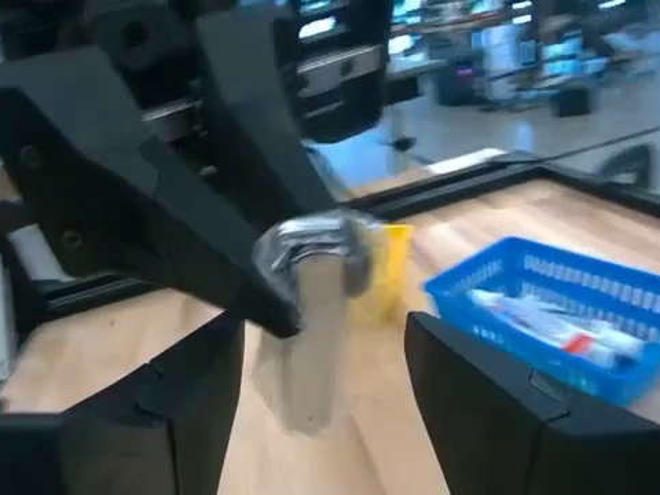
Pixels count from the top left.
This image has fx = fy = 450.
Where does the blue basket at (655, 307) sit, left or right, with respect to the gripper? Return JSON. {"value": "right"}
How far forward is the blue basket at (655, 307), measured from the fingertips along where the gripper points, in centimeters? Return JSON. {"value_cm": 18.1}
